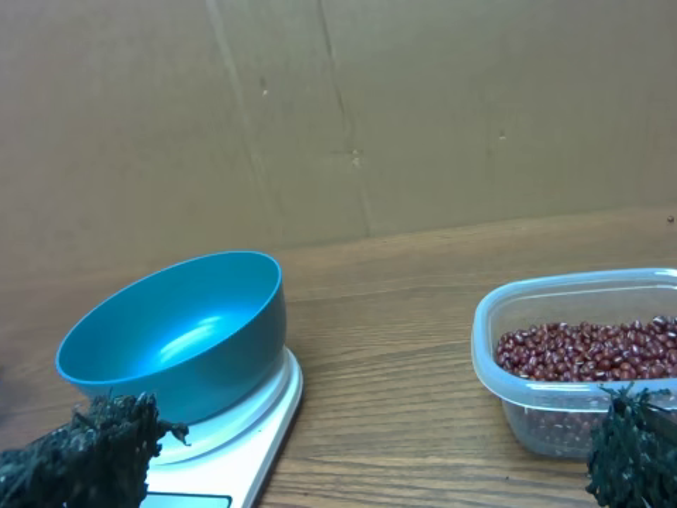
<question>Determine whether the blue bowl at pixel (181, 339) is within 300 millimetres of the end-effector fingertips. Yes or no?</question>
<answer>No</answer>
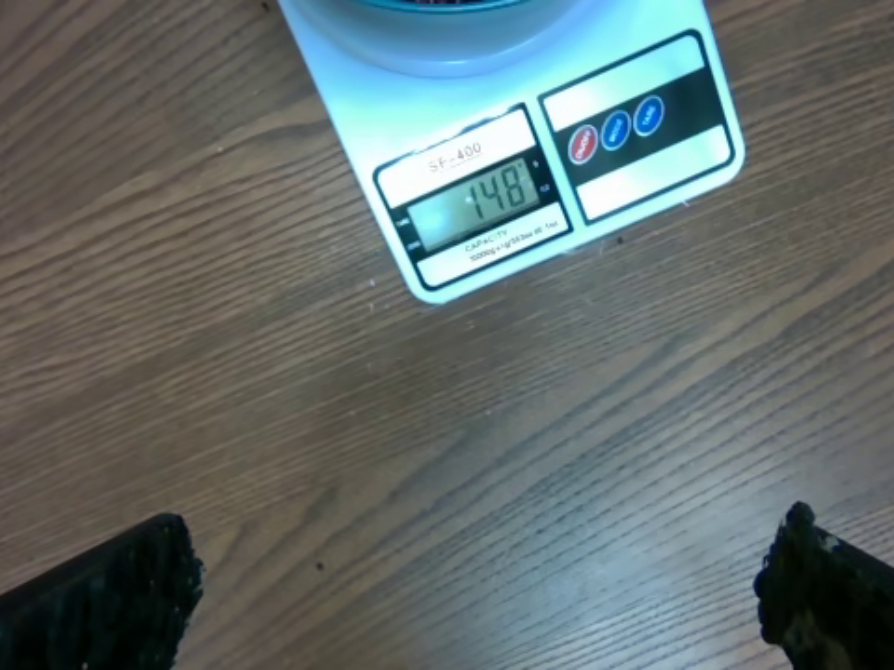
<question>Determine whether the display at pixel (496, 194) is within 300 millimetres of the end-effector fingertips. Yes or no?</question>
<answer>Yes</answer>
